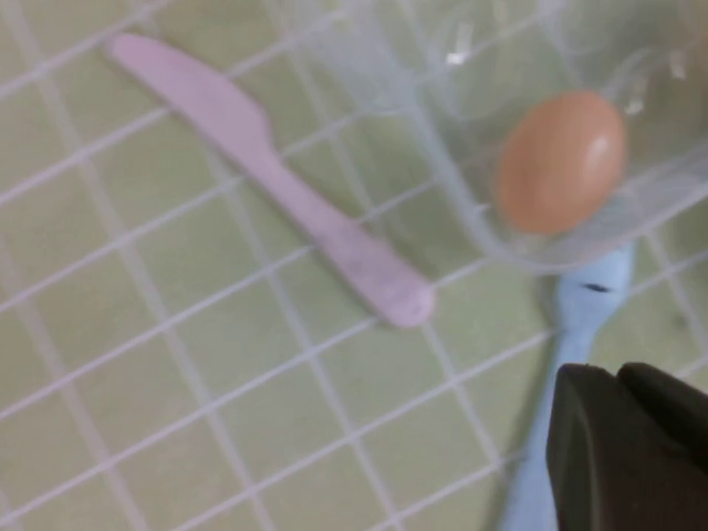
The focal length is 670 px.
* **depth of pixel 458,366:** 28 cm
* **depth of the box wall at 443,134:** 28 cm
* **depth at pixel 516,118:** 28 cm
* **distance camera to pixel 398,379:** 28 cm
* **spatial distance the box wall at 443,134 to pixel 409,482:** 15 cm
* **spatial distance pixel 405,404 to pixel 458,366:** 3 cm
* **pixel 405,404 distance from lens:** 28 cm
